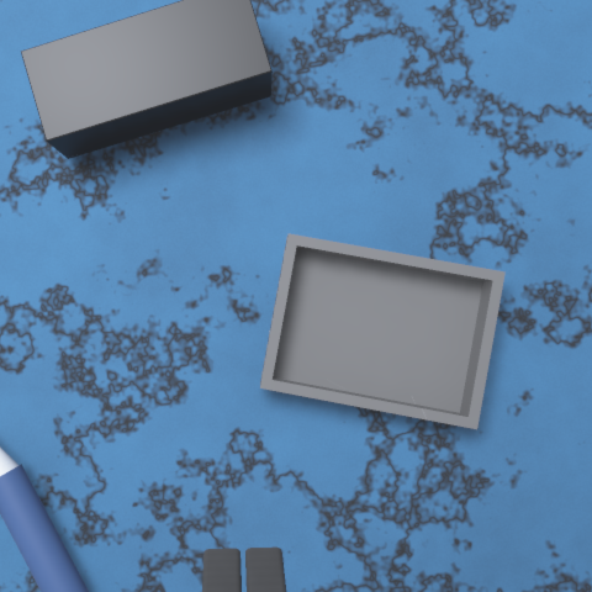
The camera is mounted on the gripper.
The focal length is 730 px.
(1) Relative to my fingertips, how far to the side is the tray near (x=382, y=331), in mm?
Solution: Lining my fingers up with the tray takes a sideways move of 65 millimetres to the right.
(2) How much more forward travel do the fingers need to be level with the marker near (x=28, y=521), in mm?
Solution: Moving straight along its axis, the tool tip reaches the level of the marker near (x=28, y=521) after 167 millimetres.
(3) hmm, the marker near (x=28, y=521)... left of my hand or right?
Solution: In the photo, the marker near (x=28, y=521) is found to the left of the gripper.
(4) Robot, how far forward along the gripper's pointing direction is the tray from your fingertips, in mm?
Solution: Moving straight along its axis, the tool tip reaches the level of the tray after 200 millimetres.
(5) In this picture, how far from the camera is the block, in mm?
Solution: Along the camera's viewing axis, the block is 292 millimetres out.
